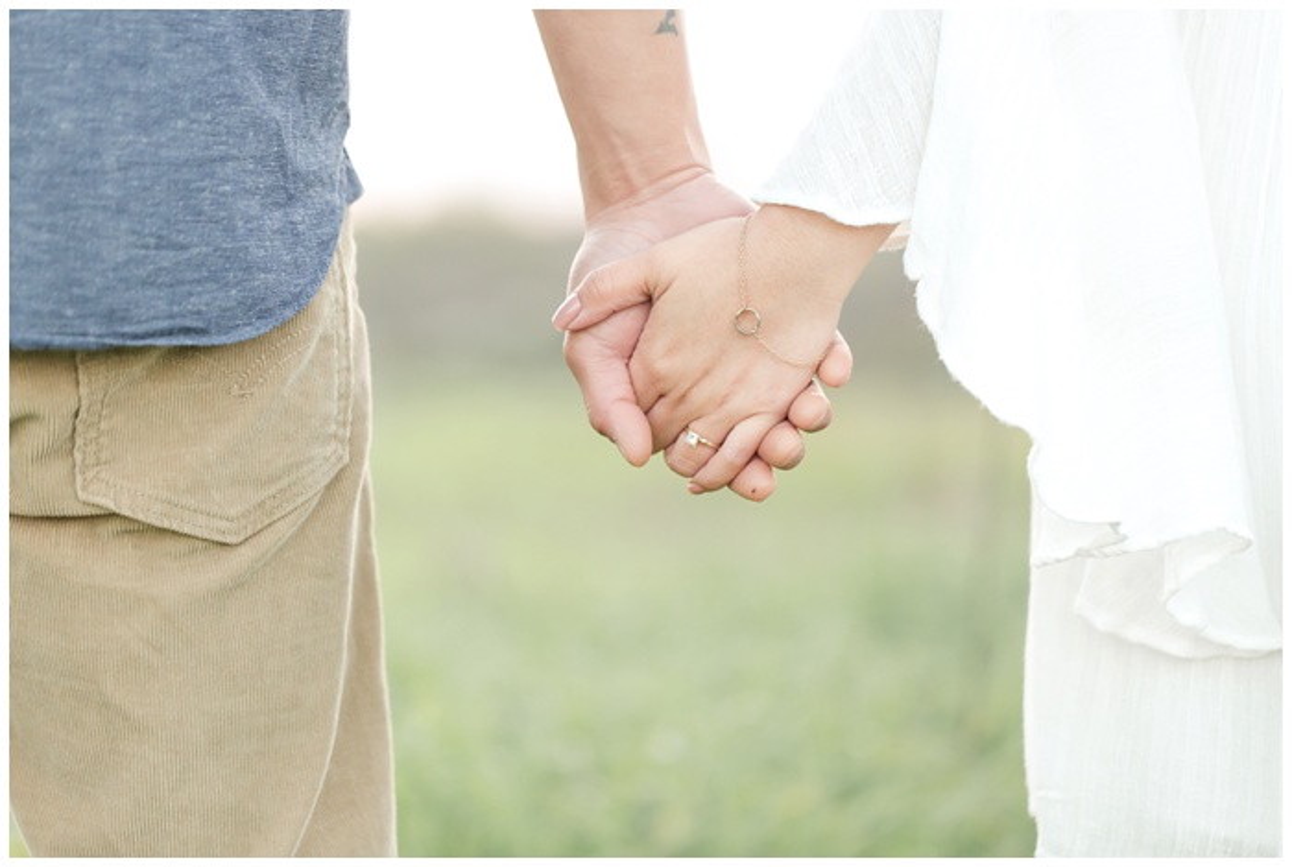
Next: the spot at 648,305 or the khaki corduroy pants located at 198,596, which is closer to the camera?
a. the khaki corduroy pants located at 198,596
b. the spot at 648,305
a
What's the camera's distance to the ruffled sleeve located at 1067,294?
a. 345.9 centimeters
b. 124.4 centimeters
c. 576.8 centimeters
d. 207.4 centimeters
b
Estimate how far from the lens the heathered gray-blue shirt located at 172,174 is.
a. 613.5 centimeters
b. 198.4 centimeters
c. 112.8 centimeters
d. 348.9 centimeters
c
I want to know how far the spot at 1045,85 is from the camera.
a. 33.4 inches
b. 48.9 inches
b
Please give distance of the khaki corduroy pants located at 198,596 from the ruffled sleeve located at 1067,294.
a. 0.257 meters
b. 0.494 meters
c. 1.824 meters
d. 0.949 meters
b
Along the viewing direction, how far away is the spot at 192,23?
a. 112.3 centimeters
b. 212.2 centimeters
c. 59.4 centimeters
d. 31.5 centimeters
a
